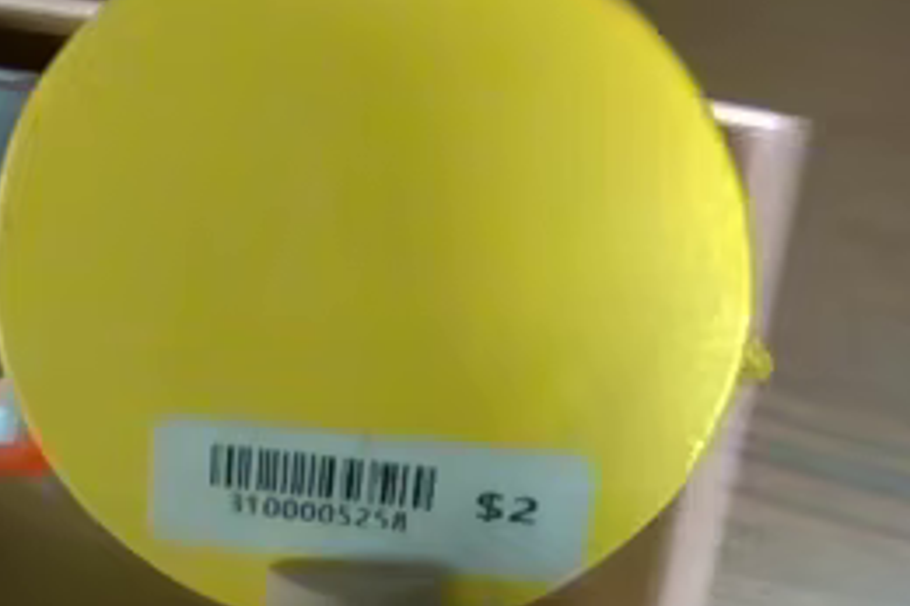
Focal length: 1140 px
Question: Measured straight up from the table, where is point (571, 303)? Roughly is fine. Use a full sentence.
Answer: Relative to the table, the height of point (571, 303) is 21 cm.

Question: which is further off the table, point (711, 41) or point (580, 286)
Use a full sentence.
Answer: The one that's higher is point (580, 286).

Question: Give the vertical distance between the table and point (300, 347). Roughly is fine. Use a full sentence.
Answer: Point (300, 347) is 21 cm above the table.

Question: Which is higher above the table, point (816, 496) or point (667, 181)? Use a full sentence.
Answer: The one that's higher is point (667, 181).

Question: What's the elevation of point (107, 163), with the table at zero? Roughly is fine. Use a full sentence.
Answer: Relative to the table, the height of point (107, 163) is 21 cm.

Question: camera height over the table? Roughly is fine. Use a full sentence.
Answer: The lens's height over the table is 29 cm.

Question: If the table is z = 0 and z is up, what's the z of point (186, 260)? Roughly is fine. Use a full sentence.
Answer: Point (186, 260) is 21 cm above the table.

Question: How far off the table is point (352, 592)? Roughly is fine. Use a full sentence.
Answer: Point (352, 592) is 21 cm above the table.

